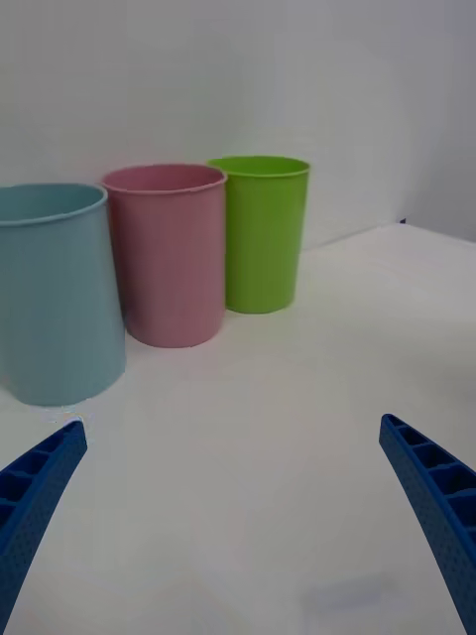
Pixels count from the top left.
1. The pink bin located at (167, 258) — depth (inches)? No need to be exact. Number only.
19
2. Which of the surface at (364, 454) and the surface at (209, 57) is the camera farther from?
surface at (209, 57)
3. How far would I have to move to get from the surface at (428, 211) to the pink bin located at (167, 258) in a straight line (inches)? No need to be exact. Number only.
38
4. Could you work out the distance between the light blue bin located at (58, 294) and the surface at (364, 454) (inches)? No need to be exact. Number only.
14
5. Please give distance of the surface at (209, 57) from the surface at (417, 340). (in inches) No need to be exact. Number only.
20
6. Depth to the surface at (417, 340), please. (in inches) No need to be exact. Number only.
23
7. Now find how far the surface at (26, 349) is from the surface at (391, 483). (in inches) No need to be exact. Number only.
15
